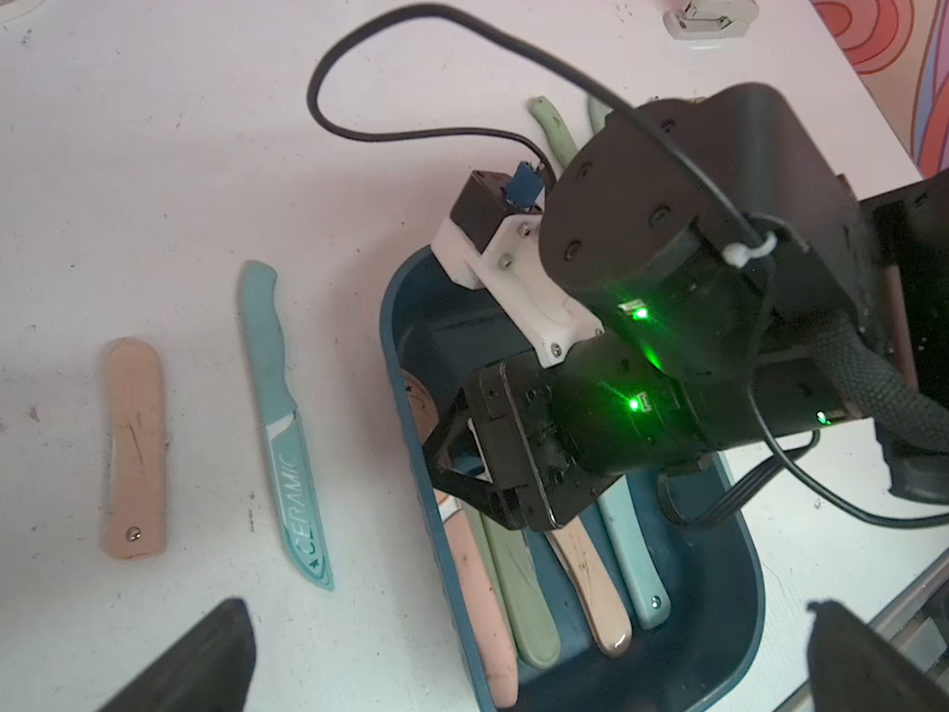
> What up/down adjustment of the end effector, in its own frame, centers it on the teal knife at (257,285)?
Down 1.5 inches
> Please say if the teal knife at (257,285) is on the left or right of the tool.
Left
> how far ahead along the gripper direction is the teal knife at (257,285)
8.8 inches
